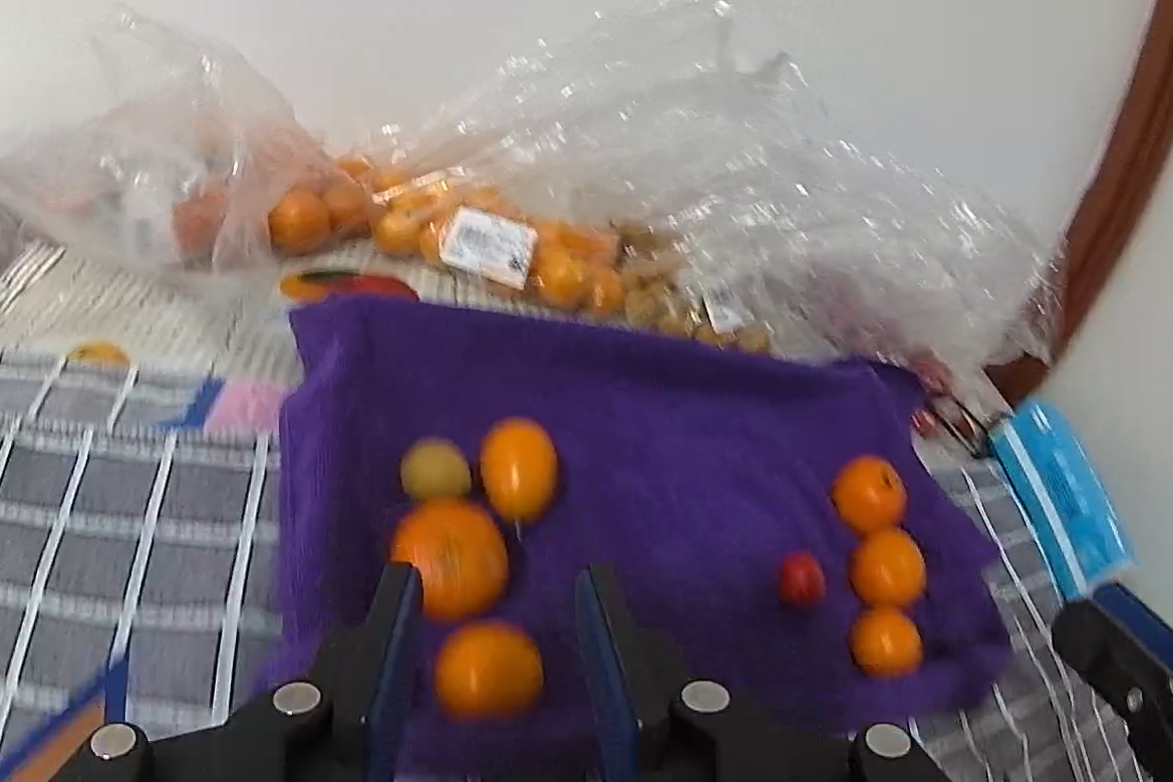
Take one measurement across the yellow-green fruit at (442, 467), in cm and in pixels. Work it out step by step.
Real size ≈ 2.7 cm
Endpoints: (401, 472), (469, 465)
Size in pixels = √((469 − 401)² + (472 − 465)²) = 68 px
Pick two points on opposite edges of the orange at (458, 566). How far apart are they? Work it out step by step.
Real size ≈ 4.3 cm
Endpoints: (420, 505), (486, 609)
Size in pixels = √((486 − 420)² + (609 − 505)²) = 123 px
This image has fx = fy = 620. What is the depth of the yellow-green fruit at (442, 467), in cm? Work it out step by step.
Depth = focal length × real size ÷ size in pixels = 620 × 2.7 ÷ 68 = 24.6 cm
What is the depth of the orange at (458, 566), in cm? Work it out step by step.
Depth = focal length × real size ÷ size in pixels = 620 × 4.3 ÷ 123 = 21.7 cm
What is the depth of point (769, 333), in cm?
38.7
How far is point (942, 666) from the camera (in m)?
0.206
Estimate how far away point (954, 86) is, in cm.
36.6
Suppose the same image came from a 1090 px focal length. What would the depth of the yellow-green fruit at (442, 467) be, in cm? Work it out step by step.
Depth = focal length × real size ÷ size in pixels = 1090 × 2.7 ÷ 68 = 43.3 cm
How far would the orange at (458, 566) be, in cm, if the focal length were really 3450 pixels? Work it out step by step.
Depth = focal length × real size ÷ size in pixels = 3450 × 4.3 ÷ 123 = 120.6 cm
